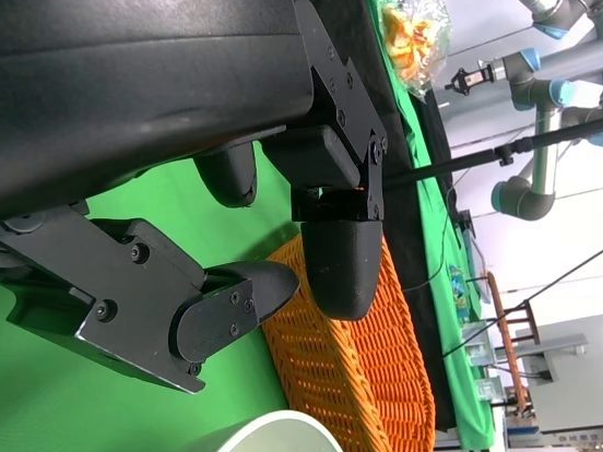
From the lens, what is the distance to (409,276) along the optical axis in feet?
2.99

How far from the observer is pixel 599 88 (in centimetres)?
141.9

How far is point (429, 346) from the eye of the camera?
0.95m

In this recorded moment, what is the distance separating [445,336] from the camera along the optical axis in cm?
93.3

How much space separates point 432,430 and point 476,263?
133.9 centimetres

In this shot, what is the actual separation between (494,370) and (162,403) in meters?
0.97

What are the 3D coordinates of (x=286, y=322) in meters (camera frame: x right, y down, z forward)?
(-0.012, 0.078, 0.347)

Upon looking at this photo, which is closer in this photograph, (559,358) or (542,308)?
(559,358)

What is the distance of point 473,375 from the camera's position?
38.70 inches

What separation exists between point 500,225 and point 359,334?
63.06 inches

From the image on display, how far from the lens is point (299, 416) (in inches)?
7.89

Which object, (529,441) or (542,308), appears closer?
(542,308)

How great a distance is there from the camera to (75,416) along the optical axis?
0.20 meters

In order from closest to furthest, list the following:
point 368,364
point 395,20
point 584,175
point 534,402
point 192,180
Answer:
point 192,180 → point 368,364 → point 395,20 → point 534,402 → point 584,175

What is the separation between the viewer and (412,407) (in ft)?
1.59

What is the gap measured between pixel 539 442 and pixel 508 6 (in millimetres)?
6638

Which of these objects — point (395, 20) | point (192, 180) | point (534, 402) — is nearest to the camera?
point (192, 180)

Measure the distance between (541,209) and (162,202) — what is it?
4.546 ft

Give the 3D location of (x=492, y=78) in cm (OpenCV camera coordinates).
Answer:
(58.3, -45.3, 127.9)

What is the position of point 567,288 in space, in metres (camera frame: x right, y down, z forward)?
(1.159, 0.274, 1.794)

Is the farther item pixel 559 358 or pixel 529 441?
pixel 529 441

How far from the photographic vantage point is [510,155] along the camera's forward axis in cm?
76.5

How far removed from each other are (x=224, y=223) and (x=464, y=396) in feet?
2.69
